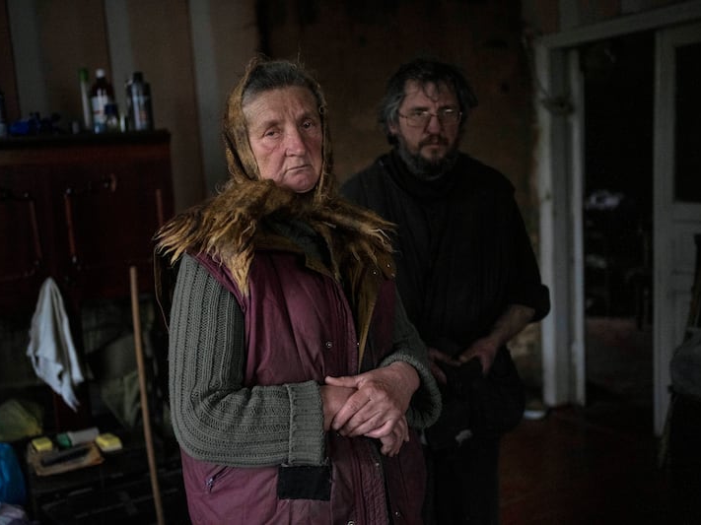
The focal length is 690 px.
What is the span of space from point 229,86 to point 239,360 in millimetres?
2535

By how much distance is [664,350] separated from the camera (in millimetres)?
3599

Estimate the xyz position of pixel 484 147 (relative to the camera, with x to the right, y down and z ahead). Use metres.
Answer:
(0.78, -0.67, 4.02)

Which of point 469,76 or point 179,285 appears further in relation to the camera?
point 469,76

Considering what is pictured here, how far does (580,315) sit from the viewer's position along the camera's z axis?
4084 mm

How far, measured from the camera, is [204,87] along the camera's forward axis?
3.39 meters

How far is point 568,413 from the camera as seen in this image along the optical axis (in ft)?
13.5

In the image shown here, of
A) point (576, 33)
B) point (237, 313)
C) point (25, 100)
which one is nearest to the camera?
point (237, 313)

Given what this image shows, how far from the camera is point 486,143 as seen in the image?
13.2 feet

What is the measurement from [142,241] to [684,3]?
2.63m

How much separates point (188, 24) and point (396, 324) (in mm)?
2458

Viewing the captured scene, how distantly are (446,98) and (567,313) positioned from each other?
250 centimetres

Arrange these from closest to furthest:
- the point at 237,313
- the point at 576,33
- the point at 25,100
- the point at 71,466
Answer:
the point at 237,313
the point at 71,466
the point at 25,100
the point at 576,33

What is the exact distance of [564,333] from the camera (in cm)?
411

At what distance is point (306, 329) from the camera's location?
3.89 feet

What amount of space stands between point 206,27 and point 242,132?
2319 mm

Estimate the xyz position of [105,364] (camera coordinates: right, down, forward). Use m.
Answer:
(-1.10, 0.46, 3.09)

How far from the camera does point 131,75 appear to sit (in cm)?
323

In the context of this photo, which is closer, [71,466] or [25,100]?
[71,466]

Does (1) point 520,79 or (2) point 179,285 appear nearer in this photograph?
(2) point 179,285

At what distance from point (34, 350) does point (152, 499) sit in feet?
2.66

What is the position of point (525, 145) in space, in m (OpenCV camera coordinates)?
(1.03, -0.69, 4.10)

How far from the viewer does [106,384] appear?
310 centimetres
